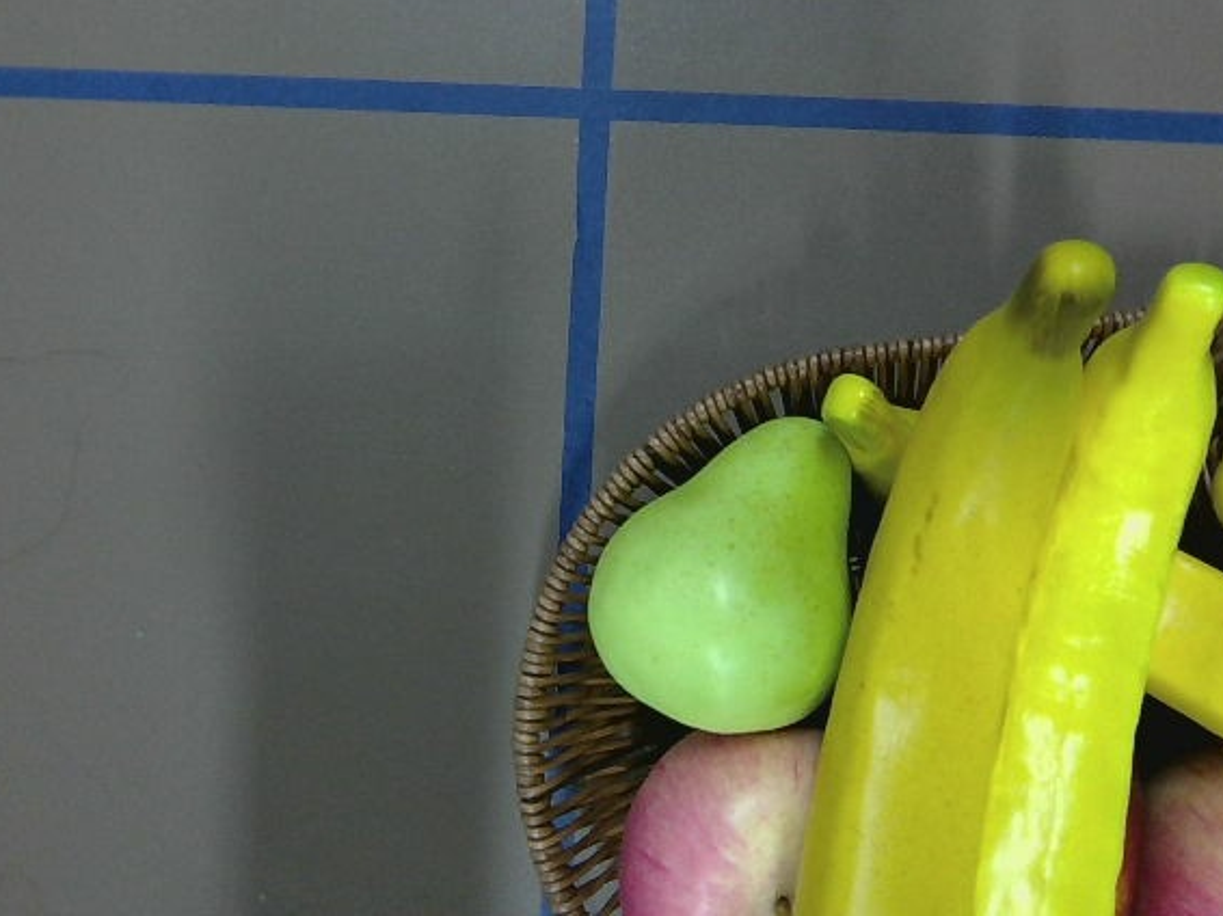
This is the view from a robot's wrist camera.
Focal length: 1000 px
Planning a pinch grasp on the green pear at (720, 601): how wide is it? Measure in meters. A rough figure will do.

That'd be about 0.07 meters.

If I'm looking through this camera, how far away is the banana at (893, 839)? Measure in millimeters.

Looks like 228 millimeters.

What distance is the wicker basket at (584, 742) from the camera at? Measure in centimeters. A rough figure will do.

The depth is 31 centimeters.

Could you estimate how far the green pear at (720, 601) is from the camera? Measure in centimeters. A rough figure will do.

Looks like 25 centimeters.

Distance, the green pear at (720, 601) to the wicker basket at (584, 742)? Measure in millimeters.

I get 87 millimeters.

